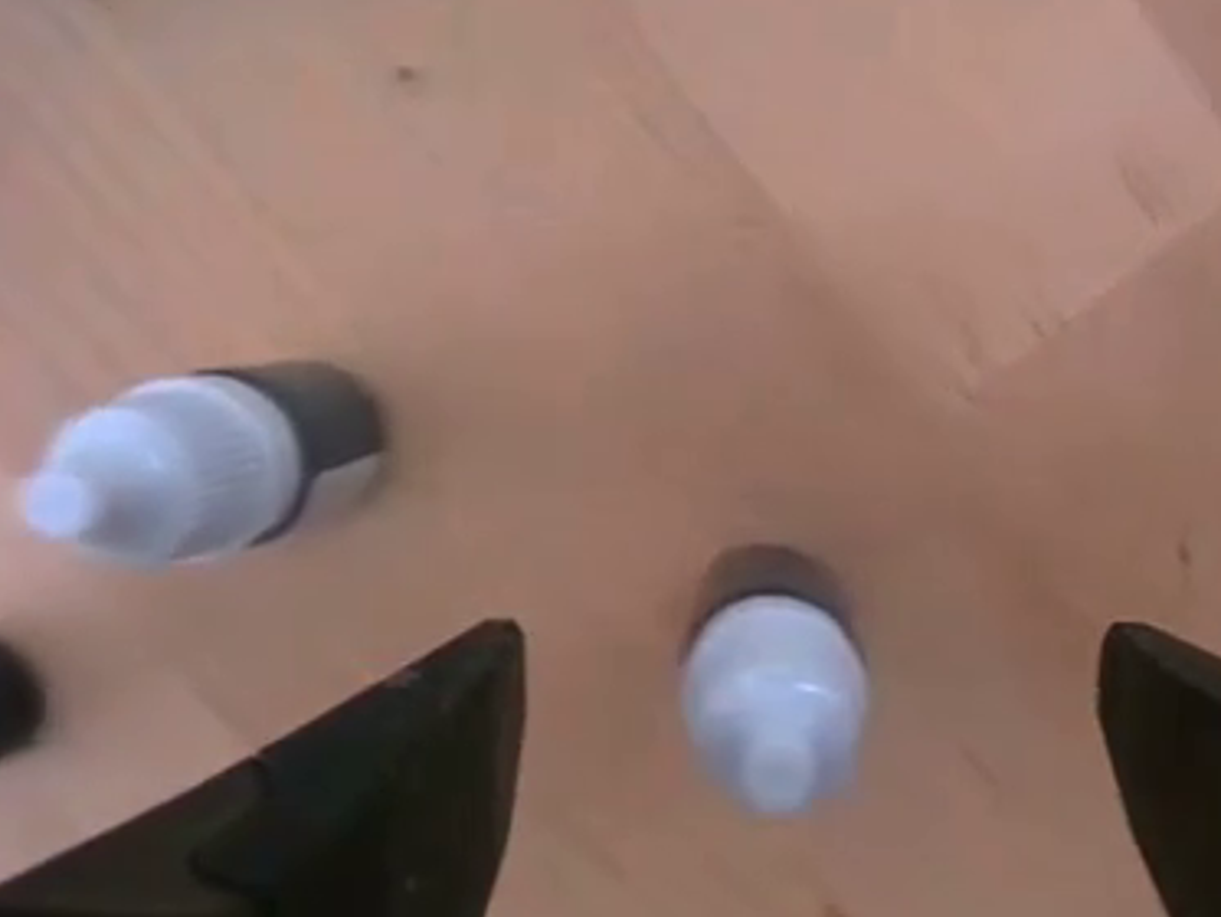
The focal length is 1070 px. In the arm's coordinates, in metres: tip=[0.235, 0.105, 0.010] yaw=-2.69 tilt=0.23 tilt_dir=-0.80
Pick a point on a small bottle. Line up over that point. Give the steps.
Small bottle: at (220, 456)
Going straight down, the gripper lands at: (841, 675)
Offset right in the image ≈ -0.056 m
Offset up in the image ≈ 0.024 m
Image right, in the arm's axes = (cos(yaw), sin(yaw)) = (cos(-2.69), sin(-2.69)) = (-0.900, -0.436)
Image up, in the arm's axes = (-sin(yaw), cos(yaw)) = (0.436, -0.900)
Move = offset right · image right + offset up · image up = -0.056 · (-0.900, -0.436) + 0.024 · (0.436, -0.900) = (0.061, 0.003) m
Target = tip + move = (0.235, 0.105) + (0.061, 0.003) = (0.296, 0.108) m
Distance to move = √(0.061² + 0.003²) = 0.061 m
Lined up already (within 0.02 m)? 0.061 ≥ 0.02, so no
